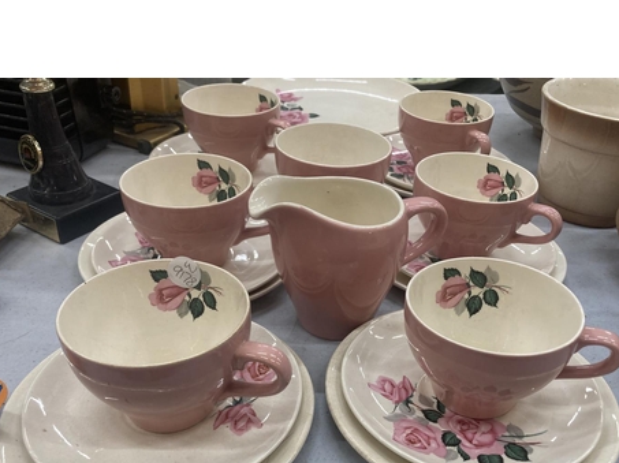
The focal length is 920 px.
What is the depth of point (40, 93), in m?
0.609
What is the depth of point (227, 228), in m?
0.560
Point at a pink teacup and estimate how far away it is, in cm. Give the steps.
Position in the image: (166, 340)
Edges: (56, 321), (289, 365)
Apparent span = √((289 − 56)² + (365 − 321)²) = 237 px
True span ≈ 12.7 cm
Distance from the camera = focal length × true span ÷ apparent span = 920 × 12.7 ÷ 237 = 49.3 cm
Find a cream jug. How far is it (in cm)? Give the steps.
Position in the image: (340, 245)
Edges: (252, 217), (422, 253)
Apparent span = √((422 − 252)² + (253 − 217)²) = 174 px
True span ≈ 9.9 cm
Distance from the camera = focal length × true span ÷ apparent span = 920 × 9.9 ÷ 174 = 52.3 cm
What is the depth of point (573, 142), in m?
0.650
